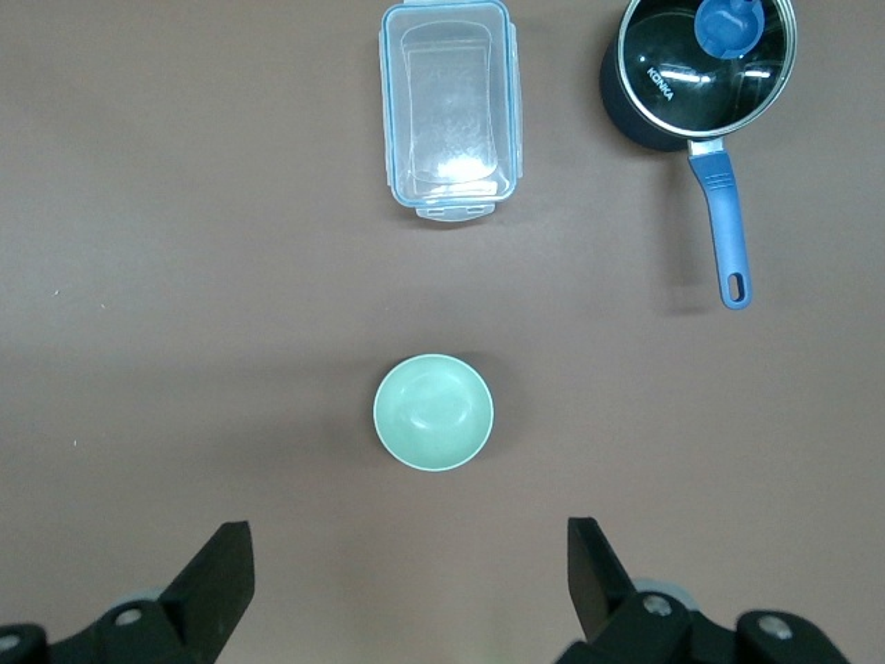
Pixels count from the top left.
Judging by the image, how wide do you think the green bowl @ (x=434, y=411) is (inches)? Around 5.4 inches across.
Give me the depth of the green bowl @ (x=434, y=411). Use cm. Around 63.4 centimetres.
